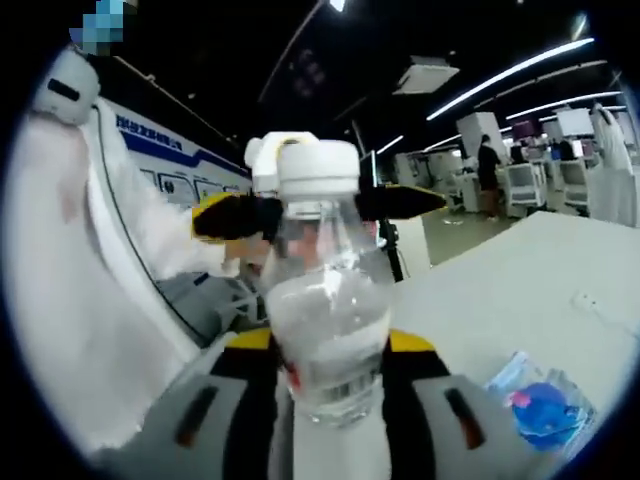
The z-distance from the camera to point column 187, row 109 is 6.6 feet.
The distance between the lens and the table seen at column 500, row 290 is 1.2 feet.
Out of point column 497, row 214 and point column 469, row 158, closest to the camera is point column 497, row 214.
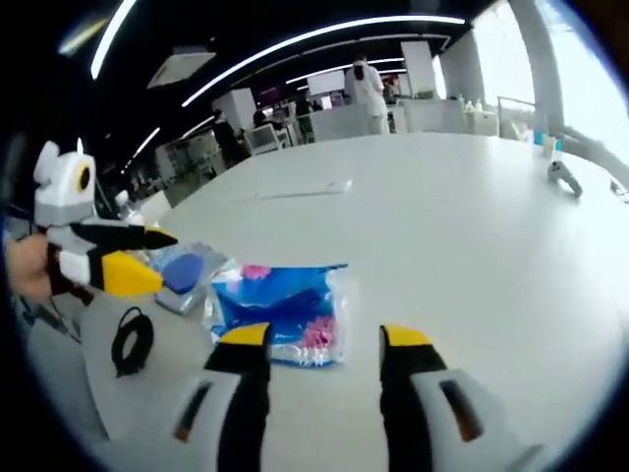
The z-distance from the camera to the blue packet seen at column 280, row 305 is 0.5 feet.
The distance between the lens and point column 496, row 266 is 0.5 feet.
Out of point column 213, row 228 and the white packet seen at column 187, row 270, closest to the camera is the white packet seen at column 187, row 270.
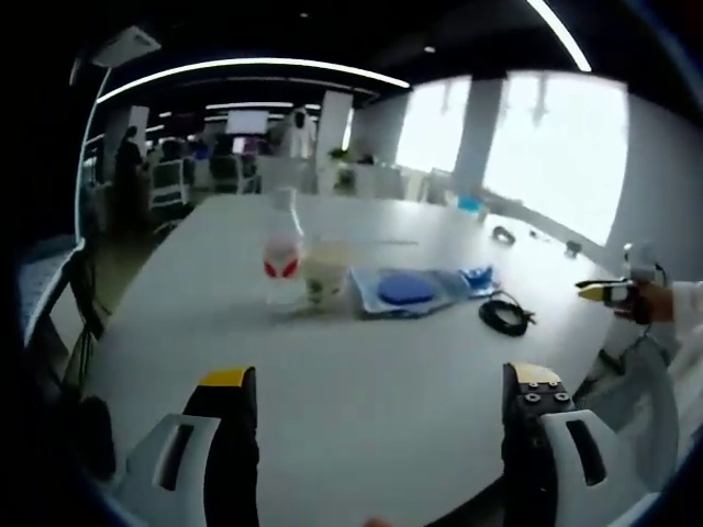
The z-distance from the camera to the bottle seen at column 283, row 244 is 0.9 feet.
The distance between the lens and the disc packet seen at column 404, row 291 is 1.3 feet.
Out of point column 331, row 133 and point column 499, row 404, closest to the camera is point column 499, row 404.
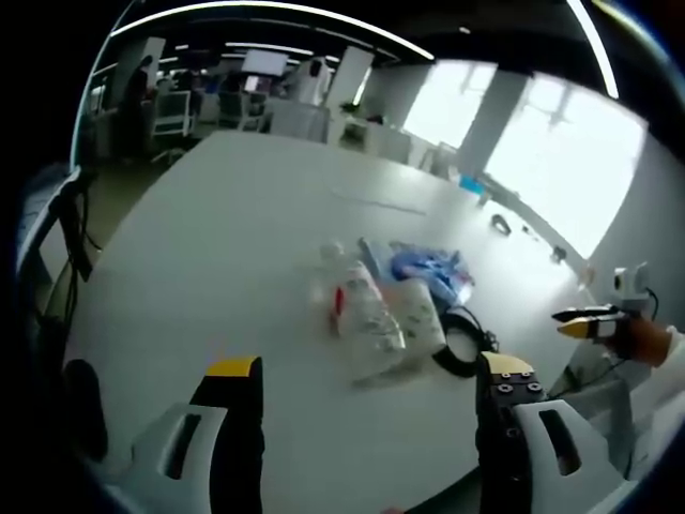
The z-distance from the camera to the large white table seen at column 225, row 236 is 1.0 feet.
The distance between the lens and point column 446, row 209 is 2.6 feet.
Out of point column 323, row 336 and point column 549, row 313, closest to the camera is point column 323, row 336.
